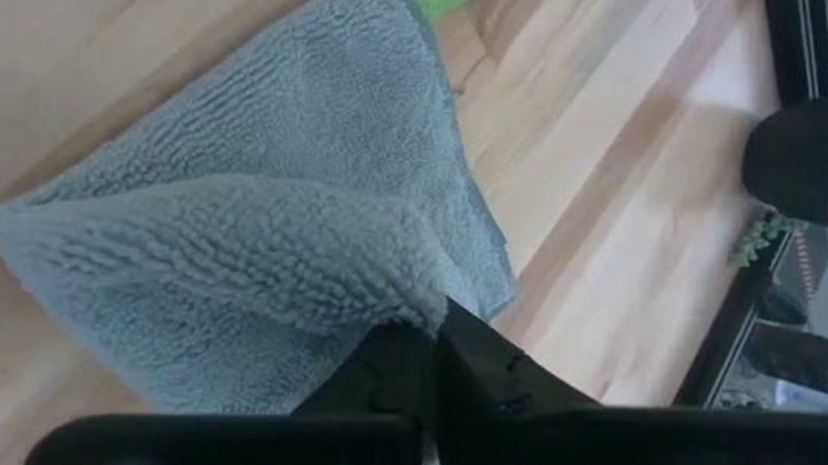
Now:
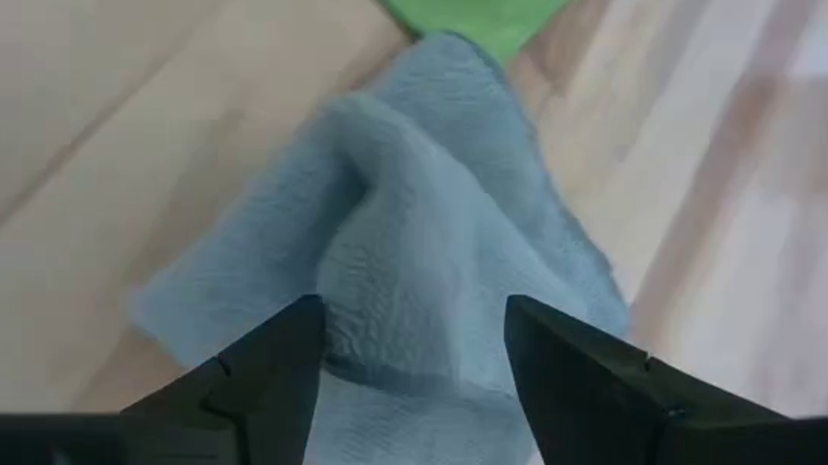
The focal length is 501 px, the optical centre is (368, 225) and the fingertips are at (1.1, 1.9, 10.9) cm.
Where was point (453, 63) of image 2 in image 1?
[380, 11]
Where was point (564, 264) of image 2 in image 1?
[464, 238]
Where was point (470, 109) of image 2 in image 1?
[391, 64]
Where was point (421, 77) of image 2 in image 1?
[343, 20]
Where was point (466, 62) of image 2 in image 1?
[392, 12]
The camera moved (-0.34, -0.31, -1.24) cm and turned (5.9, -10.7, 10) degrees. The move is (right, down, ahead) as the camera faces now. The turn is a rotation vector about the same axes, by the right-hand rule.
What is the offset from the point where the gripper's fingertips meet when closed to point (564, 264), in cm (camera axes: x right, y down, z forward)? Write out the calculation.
Match in image 1: (464, 238)
Lens distortion: small
Without the rotation = (464, 238) rotated by (-5.9, 10.7, -10) degrees = (572, 266)
Parallax in x = 572 − 564 = 8 px, too small to triangulate
Depth by eye ≈ 20.2 cm
Right of the camera = (x − centre x) × depth / focal length = (564 − 368) × 20.2 / 501 = 7.9 cm
Down from the camera = (y − centre y) × depth / focal length = (264 − 225) × 20.2 / 501 = 1.6 cm
From the fingertips = (right, down, depth) − fingertips = (7.9, 1.6, 20.2) − (1.1, 1.9, 10.9) = (6.8, -0.3, 9.3) cm
Is that point where the fingertips would close? no
